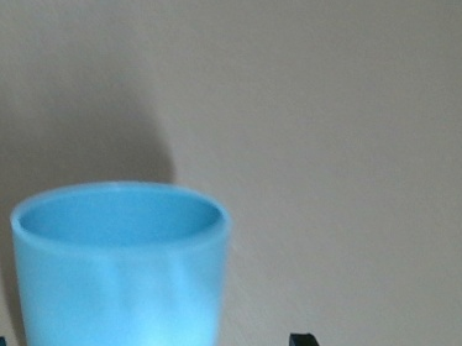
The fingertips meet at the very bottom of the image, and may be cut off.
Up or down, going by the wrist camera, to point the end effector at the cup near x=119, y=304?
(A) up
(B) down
A

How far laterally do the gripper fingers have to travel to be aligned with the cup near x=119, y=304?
Left by 9 millimeters

